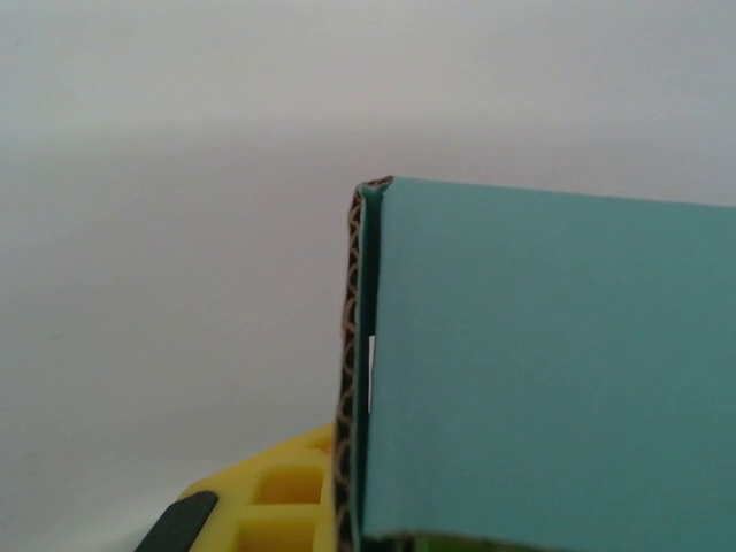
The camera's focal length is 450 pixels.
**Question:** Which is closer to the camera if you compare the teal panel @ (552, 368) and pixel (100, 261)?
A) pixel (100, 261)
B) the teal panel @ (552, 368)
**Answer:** B

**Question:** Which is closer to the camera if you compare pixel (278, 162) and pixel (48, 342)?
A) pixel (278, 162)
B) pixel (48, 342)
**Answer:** B

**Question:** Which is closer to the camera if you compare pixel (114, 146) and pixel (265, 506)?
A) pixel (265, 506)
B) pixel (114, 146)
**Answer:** A

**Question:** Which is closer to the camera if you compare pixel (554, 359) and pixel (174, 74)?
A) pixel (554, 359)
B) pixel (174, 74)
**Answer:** A

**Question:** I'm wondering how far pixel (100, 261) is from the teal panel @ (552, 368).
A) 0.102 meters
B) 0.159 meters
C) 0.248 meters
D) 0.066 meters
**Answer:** B

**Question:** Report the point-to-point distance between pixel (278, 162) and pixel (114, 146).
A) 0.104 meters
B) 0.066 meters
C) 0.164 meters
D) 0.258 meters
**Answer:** B

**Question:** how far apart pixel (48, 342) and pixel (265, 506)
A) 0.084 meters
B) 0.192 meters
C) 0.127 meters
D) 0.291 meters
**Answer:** C

